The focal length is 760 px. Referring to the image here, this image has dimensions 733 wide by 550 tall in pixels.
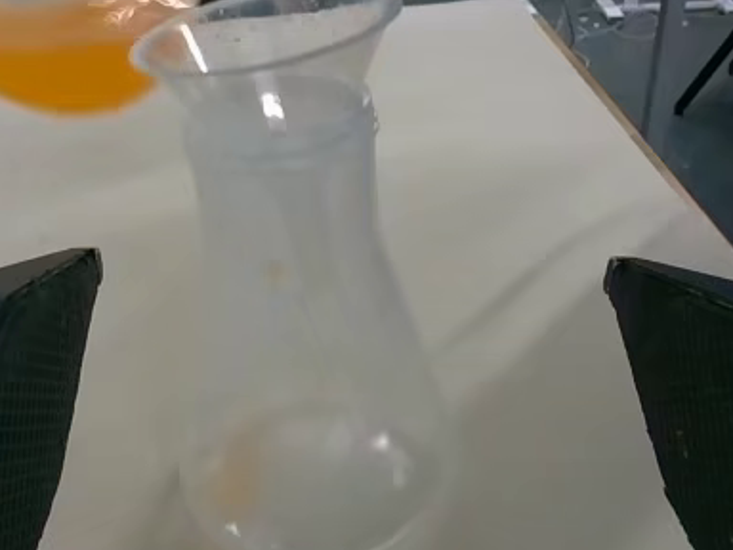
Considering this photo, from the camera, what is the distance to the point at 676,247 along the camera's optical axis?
1.079 feet

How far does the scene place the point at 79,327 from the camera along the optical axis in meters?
0.092

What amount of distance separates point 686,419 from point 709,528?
0.037 ft

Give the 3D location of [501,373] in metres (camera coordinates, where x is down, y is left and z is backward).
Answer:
(0.033, -0.044, -0.261)

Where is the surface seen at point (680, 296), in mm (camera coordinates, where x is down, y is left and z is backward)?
(2, -35, -88)

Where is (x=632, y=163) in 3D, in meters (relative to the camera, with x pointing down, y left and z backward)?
(-0.058, -0.135, -0.396)

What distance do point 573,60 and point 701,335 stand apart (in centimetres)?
46.9

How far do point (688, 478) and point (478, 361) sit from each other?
180mm

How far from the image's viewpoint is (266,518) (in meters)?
0.212

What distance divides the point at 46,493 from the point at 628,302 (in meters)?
0.075

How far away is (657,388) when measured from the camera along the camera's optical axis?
94mm

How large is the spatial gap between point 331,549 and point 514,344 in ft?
0.342

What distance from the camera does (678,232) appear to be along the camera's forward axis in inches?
13.35

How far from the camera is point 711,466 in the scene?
0.267ft

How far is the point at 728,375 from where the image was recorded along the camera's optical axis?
0.078 meters

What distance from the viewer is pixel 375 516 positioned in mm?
212

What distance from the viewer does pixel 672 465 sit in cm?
9.0
